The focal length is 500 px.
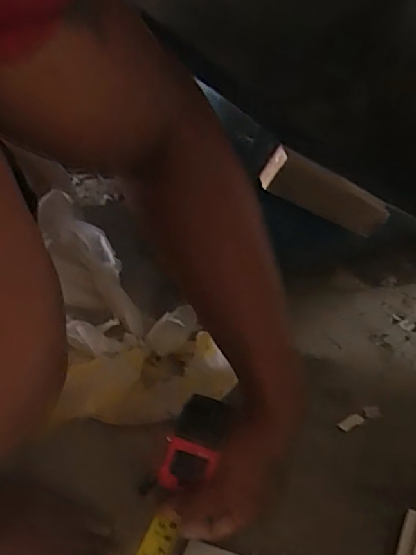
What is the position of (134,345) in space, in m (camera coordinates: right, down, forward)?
(-0.077, 0.076, 0.527)

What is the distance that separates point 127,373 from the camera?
1.660 ft

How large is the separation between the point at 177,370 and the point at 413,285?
315 mm

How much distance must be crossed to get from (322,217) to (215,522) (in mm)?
324

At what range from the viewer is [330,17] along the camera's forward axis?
96.3 cm

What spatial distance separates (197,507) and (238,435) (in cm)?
5.9

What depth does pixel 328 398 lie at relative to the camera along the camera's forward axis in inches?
19.24

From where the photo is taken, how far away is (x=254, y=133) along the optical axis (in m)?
0.481

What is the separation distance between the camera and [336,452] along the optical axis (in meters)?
0.442

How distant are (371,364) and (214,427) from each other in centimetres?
24.6

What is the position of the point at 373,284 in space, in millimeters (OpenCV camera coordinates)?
(210, 14, 627)

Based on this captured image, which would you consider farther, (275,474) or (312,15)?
(312,15)

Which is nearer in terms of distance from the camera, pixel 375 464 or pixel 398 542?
pixel 398 542

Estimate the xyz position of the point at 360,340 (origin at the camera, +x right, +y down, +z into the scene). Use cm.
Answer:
(17.7, 7.7, 56.0)

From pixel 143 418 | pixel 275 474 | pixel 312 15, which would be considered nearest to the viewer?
pixel 275 474

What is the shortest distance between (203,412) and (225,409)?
17 mm

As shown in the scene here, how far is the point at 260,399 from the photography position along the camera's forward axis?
341 mm

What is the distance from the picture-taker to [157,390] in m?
0.505

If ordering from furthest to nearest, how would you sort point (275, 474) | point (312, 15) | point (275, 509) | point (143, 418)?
point (312, 15) → point (143, 418) → point (275, 509) → point (275, 474)

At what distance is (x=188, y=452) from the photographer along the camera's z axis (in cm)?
33.2

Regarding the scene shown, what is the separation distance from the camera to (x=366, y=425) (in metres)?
0.464

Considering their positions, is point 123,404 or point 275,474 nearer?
point 275,474

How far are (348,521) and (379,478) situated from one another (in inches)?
2.11
